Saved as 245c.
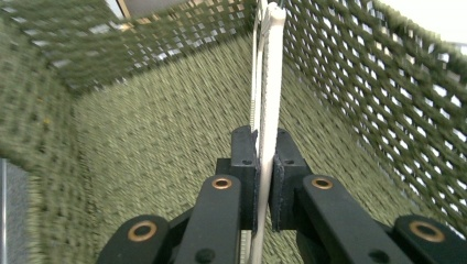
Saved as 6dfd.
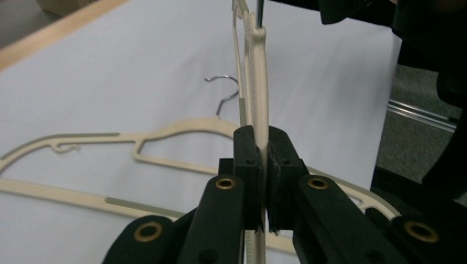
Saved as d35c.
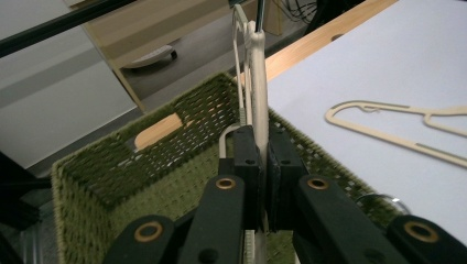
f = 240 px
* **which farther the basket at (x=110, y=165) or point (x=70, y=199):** The basket at (x=110, y=165).
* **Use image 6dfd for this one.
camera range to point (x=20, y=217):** 21 centimeters.
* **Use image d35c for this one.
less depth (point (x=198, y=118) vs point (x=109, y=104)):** Point (x=198, y=118).
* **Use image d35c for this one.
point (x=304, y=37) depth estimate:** 62 centimeters.
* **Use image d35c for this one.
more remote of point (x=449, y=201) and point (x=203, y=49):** Point (x=203, y=49).
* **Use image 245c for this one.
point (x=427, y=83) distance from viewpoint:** 15 centimeters.
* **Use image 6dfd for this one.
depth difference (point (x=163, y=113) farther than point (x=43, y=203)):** 7 centimeters.
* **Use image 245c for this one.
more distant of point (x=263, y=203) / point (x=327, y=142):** Point (x=327, y=142).
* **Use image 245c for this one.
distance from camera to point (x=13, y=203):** 14 centimeters.
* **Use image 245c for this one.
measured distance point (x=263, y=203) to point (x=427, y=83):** 14 centimeters.
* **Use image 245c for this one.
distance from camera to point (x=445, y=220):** 19 centimeters.
